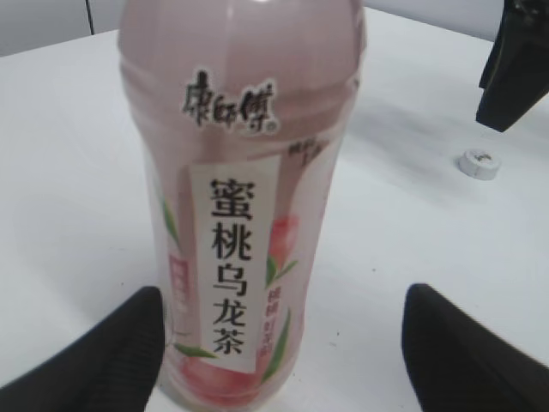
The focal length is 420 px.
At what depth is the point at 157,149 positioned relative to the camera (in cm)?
10.8

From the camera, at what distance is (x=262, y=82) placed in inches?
3.60

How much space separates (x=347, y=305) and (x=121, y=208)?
0.17 metres

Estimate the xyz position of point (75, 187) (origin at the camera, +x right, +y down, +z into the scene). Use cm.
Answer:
(-14.3, -0.3, 30.6)

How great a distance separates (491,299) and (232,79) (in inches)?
9.11

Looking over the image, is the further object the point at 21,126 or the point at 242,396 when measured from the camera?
the point at 21,126

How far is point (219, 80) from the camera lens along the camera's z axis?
9.0cm

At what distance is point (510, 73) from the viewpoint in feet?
0.90

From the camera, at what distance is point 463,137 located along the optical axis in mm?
404

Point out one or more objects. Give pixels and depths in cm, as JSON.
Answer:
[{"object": "cap", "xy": [477, 162], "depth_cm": 35.0}]

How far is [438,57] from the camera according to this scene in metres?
0.57

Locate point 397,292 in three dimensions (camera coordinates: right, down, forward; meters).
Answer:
(0.073, 0.059, 0.252)

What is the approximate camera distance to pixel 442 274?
0.27 metres

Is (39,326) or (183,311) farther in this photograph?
(39,326)

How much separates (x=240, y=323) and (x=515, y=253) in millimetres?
224

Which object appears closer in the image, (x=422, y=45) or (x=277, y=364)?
(x=277, y=364)

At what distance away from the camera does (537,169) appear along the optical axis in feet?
1.22
